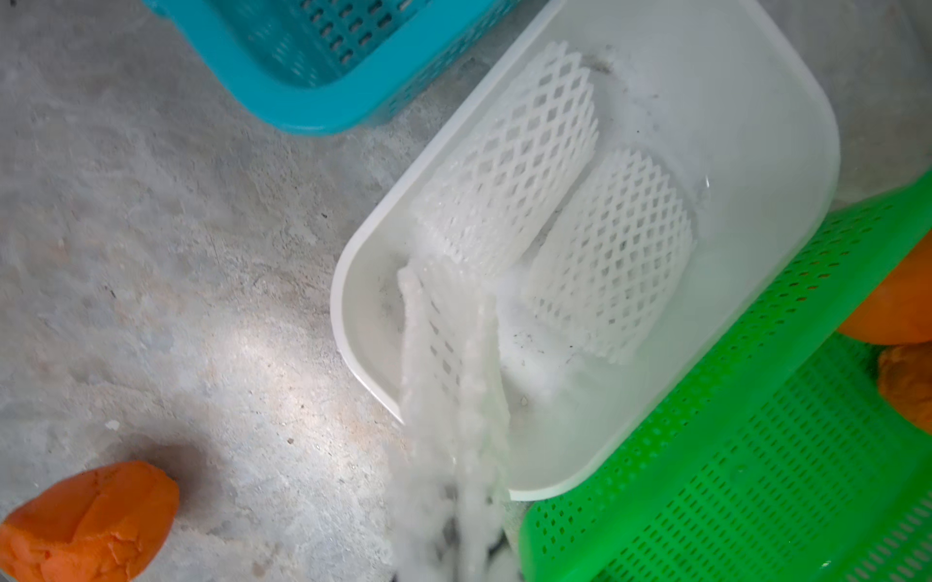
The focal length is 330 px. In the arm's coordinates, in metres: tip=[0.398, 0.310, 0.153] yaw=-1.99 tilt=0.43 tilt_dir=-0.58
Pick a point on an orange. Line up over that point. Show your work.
Orange: pixel (89, 532)
Spot straight below the gripper: (440, 377)
Gap right in the image: about -0.195 m
Gap up in the image: about -0.068 m
Image right, in the arm's axes = (cos(yaw), sin(yaw)) = (cos(-1.99), sin(-1.99)) = (-0.407, -0.913)
Image up, in the arm's axes = (-sin(yaw), cos(yaw)) = (0.913, -0.407)
Move = gap right * image right + gap up * image up = -0.195 * (-0.407, -0.913) + (-0.068) * (0.913, -0.407) = (0.017, 0.206) m
Goal = tip + move = (0.398, 0.310) + (0.017, 0.206) = (0.415, 0.516) m
Distance to move = sqrt(0.017^2 + 0.206^2) = 0.207 m
Lined up already (within 0.02 m)? 0.207 >= 0.02, so no
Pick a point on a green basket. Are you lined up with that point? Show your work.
Green basket: pixel (772, 476)
Spot straight below the gripper: (440, 377)
Gap right in the image: about 0.246 m
Gap up in the image: about -0.070 m
Image right, in the arm's axes = (cos(yaw), sin(yaw)) = (cos(-1.99), sin(-1.99)) = (-0.407, -0.913)
Image up, in the arm's axes = (-sin(yaw), cos(yaw)) = (0.913, -0.407)
Move = gap right * image right + gap up * image up = 0.246 * (-0.407, -0.913) + (-0.070) * (0.913, -0.407) = (-0.164, -0.196) m
Goal = tip + move = (0.398, 0.310) + (-0.164, -0.196) = (0.234, 0.114) m
Distance to move = sqrt((-0.164)^2 + (-0.196)^2) = 0.256 m
Lined up (within 0.02 m)? 0.256 >= 0.02, so no
